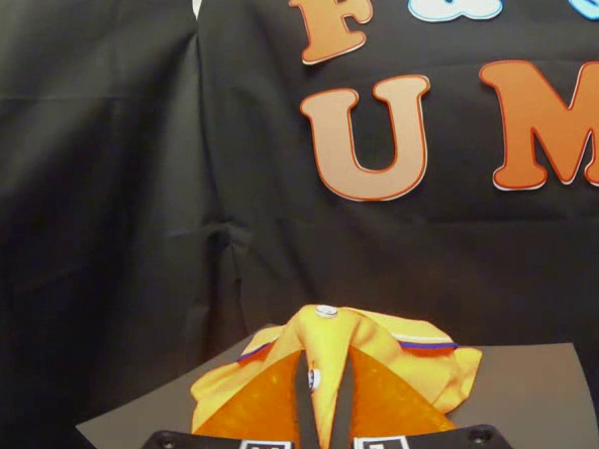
The spot at pixel (x=490, y=312) is how far from the camera?
It's 650 millimetres away.
What is the true 3D distance from the spot at pixel (x=204, y=68) to the spot at pixel (x=490, y=312)?
Roughly 1059 millimetres in a straight line.
Is the spot at pixel (x=277, y=115) more in the foreground than the spot at pixel (x=468, y=221)?
No.
Which one is more in the foreground, the spot at pixel (x=204, y=68) or the spot at pixel (x=529, y=15)?
Closer: the spot at pixel (x=529, y=15)
Work out how far the spot at pixel (x=541, y=15) is from the spot at pixel (x=277, y=115).
It comes to 764 millimetres.
depth of the spot at pixel (x=541, y=15)
Close to 429 millimetres.
Measure the straight-line distance from the spot at pixel (x=316, y=71) to the spot at pixel (x=468, y=221).
roughly 557 millimetres
